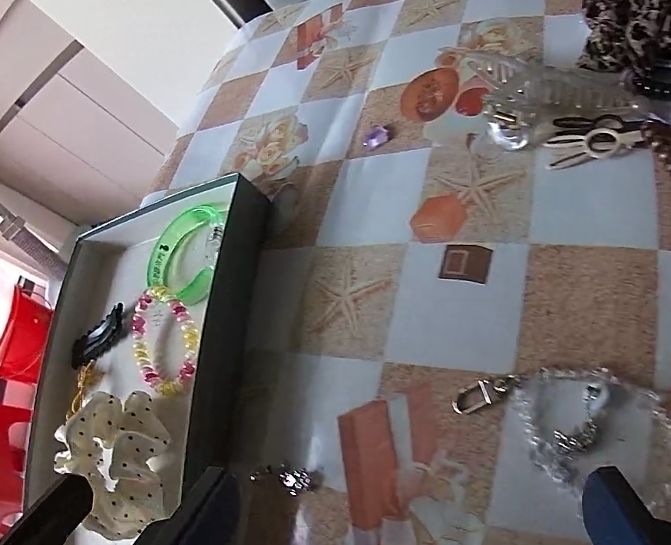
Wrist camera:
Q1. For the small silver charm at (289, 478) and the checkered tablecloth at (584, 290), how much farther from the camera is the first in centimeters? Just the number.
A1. 3.3

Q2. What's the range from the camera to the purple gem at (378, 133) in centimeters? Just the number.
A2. 29.6

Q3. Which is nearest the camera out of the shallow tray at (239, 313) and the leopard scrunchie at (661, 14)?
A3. leopard scrunchie

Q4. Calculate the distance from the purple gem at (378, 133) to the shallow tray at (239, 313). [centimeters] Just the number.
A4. 14.2

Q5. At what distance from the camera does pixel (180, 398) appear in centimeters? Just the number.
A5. 28.1

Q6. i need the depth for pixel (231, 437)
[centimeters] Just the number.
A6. 25.3

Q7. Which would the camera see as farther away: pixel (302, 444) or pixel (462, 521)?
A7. pixel (302, 444)

